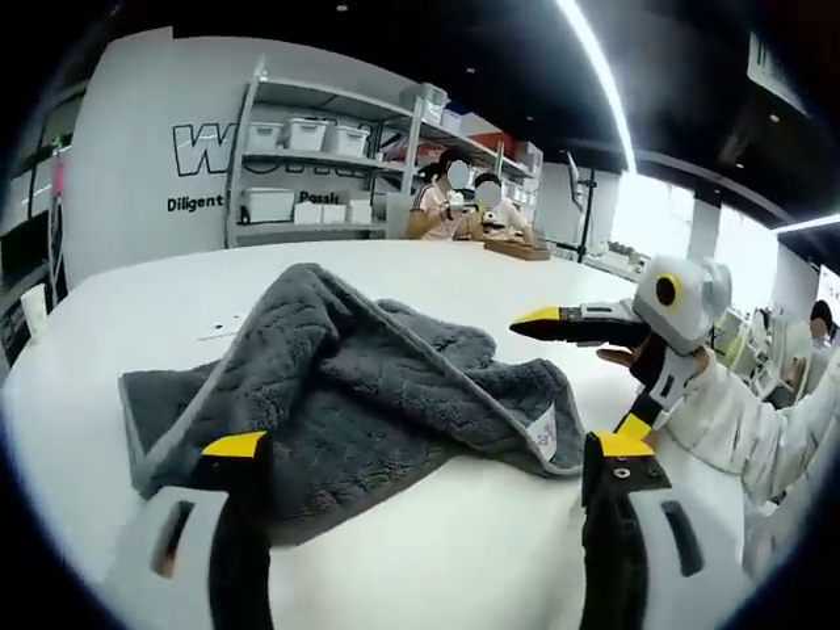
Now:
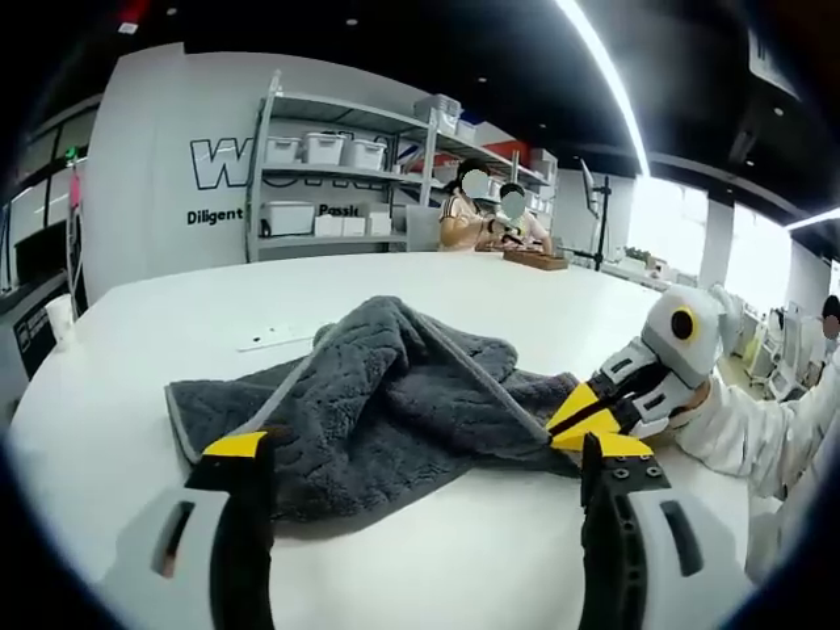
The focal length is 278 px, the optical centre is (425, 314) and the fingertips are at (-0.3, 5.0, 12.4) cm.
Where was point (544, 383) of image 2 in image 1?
[510, 371]
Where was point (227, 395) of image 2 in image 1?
[179, 387]
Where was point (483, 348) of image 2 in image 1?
[458, 337]
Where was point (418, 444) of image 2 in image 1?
[369, 436]
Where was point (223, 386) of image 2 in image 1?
[176, 377]
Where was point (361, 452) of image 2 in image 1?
[303, 445]
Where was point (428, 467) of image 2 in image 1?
[381, 463]
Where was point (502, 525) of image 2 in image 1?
[484, 522]
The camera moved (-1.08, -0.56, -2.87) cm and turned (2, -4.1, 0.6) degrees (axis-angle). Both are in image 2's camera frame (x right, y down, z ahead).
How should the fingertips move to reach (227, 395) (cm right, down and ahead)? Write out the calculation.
In image 1: (179, 387)
Lens distortion: too large to triangulate
Depth by eye ≈ 17.6 cm
Right of the camera ≈ -16.0 cm
Down from the camera ≈ 6.6 cm
From the fingertips = (right, down, depth) - fingertips = (-16.0, 6.6, 17.6) - (-0.3, 5.0, 12.4) = (-15.7, 1.6, 5.2) cm
Would the fingertips close on that exact spot? no
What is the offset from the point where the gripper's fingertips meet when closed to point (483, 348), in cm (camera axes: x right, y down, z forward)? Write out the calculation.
In image 1: (458, 337)
Lens distortion: small
With the camera's turn undone = (458, 337) rotated by (-2, 4.1, -0.6) degrees = (479, 347)
Shift in x = 479 - 483 = -4 px, too small to triangulate
Depth by eye ≈ 33.0 cm
Right of the camera ≈ 7.1 cm
Down from the camera ≈ 4.1 cm
From the fingertips = (right, down, depth) - fingertips = (7.1, 4.1, 33.0) - (-0.3, 5.0, 12.4) = (7.4, -0.9, 20.6) cm
Would the fingertips close on that exact spot? no
